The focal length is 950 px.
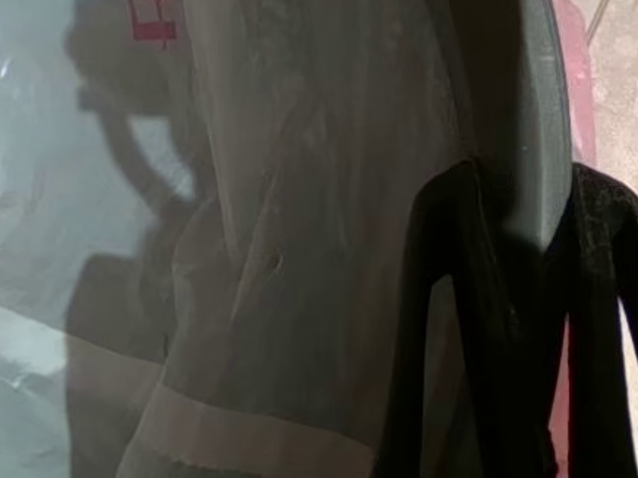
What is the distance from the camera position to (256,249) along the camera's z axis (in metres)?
0.13

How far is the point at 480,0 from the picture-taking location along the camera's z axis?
0.10m

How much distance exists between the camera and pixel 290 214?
12.5 cm

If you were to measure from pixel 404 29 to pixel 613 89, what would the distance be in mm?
311

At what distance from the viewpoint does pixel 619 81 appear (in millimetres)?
398

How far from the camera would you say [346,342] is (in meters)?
0.12

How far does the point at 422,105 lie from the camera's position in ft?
0.37

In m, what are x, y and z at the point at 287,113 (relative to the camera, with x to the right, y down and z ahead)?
(-0.004, -0.017, 0.126)

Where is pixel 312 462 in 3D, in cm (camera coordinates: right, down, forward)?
(-0.1, 2.8, 12.0)

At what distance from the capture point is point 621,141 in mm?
400

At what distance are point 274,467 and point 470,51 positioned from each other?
0.06m

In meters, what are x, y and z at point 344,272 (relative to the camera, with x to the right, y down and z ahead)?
(0.004, 0.004, 0.120)

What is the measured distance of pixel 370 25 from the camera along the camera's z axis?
0.383ft

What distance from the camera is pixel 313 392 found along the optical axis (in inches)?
4.77
